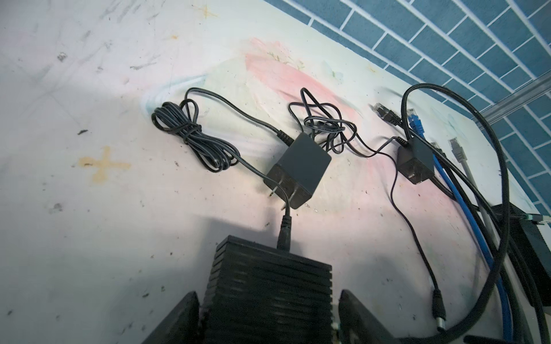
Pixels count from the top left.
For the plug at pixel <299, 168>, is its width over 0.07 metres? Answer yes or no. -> no
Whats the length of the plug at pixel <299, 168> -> Around 0.053 metres, longest side.
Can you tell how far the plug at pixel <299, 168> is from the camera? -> About 0.144 metres.
